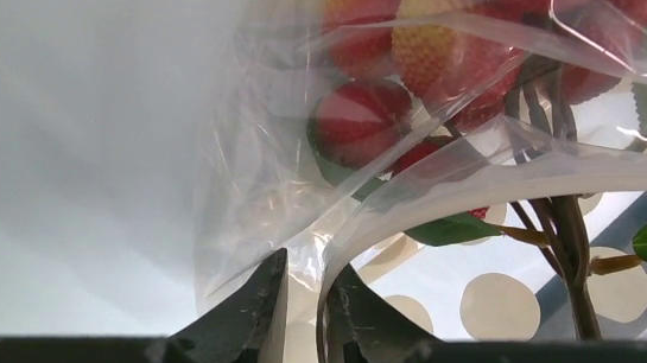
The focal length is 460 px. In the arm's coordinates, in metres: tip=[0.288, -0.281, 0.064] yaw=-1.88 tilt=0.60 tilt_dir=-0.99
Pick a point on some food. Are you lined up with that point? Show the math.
Food: pixel (359, 121)
Spot straight below the gripper: (268, 209)
Error right in the picture ≈ 0.027 m
Error up in the picture ≈ 0.036 m
Picture right, in the arm's axes = (cos(yaw), sin(yaw)) = (cos(-1.88), sin(-1.88)) = (-0.304, -0.953)
Picture up, in the arm's axes = (-sin(yaw), cos(yaw)) = (0.953, -0.304)
Move = error right × picture right + error up × picture up = 0.027 × (-0.304, -0.953) + 0.036 × (0.953, -0.304) = (0.026, -0.037) m
Target = tip + move = (0.288, -0.281) + (0.026, -0.037) = (0.314, -0.318) m
Length of the move = √(0.026² + (-0.037)²) = 0.045 m
Lined up (within 0.02 m)? 0.045 ≥ 0.02, so no
